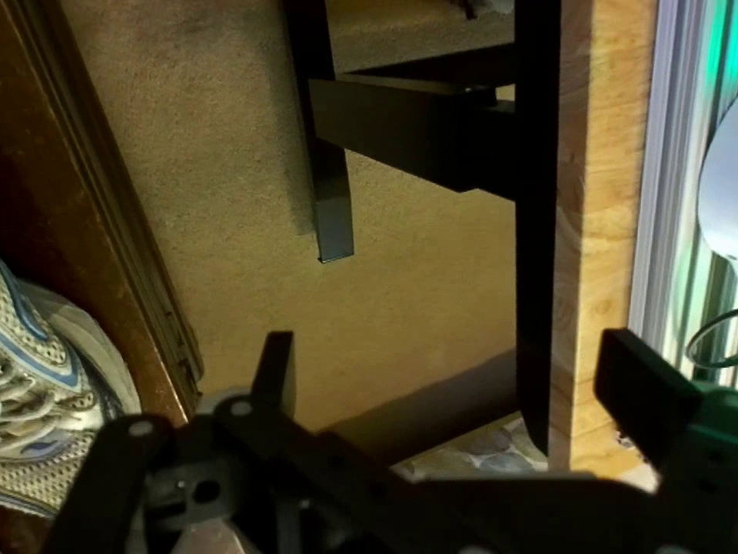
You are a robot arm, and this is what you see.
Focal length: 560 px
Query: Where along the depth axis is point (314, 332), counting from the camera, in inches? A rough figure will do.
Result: 52 in
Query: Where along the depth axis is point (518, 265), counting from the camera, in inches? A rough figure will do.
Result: 21 in
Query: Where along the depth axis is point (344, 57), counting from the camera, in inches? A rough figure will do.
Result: 44 in
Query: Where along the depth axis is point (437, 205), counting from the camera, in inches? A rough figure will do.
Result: 53 in
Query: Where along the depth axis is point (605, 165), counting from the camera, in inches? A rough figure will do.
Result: 16 in
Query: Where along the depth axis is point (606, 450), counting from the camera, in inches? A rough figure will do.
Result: 21 in
